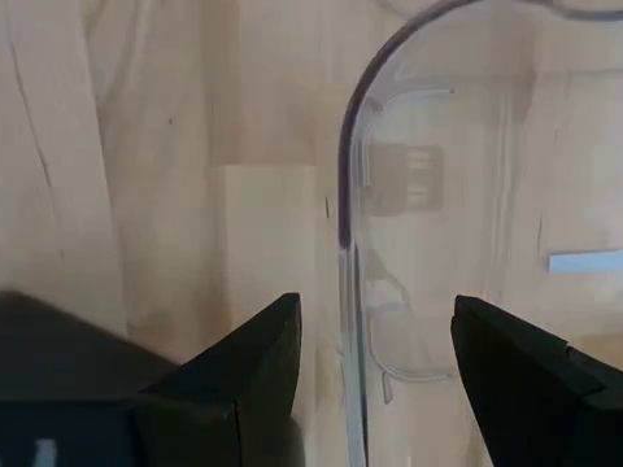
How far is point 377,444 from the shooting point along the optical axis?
0.727 ft

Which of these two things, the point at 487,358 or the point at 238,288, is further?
the point at 238,288

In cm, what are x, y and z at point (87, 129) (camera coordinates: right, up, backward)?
(-9.3, 4.4, -18.2)

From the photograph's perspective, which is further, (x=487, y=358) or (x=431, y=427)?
(x=431, y=427)

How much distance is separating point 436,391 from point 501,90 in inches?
5.81

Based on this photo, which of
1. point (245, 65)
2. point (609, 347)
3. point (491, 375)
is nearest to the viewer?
point (491, 375)

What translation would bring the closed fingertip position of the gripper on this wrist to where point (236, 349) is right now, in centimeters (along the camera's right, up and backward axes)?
(-3.2, -0.1, 3.3)

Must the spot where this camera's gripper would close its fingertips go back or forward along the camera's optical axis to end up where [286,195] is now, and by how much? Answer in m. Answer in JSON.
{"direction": "forward", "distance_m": 0.079}

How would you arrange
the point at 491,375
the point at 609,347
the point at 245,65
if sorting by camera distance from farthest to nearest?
the point at 609,347 → the point at 245,65 → the point at 491,375

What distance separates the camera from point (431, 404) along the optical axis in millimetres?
213

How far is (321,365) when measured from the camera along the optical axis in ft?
0.690

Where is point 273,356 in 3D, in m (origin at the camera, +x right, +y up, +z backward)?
(-0.007, -0.022, -0.076)

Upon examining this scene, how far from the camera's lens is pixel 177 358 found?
207mm

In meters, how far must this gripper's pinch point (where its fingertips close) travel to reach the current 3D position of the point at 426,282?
0.093

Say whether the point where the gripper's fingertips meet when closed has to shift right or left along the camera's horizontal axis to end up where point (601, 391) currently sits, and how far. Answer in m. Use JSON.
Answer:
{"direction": "right", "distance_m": 0.023}

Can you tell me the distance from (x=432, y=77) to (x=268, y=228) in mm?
96

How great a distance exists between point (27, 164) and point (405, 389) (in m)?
0.202

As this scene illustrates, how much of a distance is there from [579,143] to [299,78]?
4.92 inches

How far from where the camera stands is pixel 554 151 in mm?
177

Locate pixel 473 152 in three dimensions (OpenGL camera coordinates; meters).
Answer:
(0.071, 0.035, -0.179)

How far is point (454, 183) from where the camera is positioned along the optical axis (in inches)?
7.19

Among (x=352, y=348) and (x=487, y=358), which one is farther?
(x=352, y=348)

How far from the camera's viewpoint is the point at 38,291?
0.202 metres

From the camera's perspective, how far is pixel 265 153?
0.182 m

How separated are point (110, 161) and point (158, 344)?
0.285 ft

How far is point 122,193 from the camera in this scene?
0.189 meters

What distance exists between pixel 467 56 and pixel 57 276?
8.08 inches
